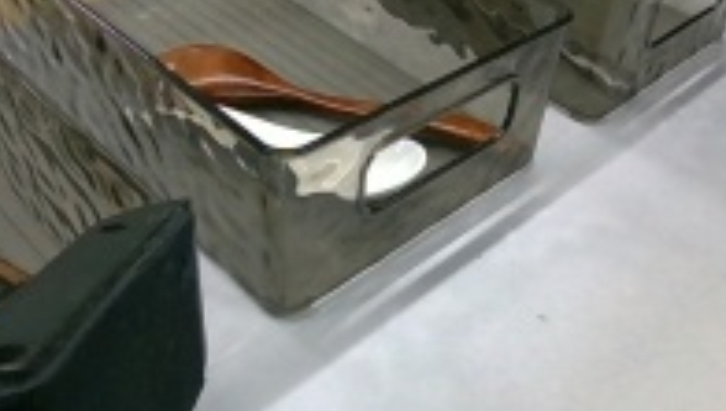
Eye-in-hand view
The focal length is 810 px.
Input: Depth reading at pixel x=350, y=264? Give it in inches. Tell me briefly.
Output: 11.7 in from the camera.
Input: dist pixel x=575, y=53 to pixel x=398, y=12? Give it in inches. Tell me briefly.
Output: approx 3.5 in
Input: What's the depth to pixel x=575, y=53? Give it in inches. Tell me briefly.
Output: Approximately 14.9 in.
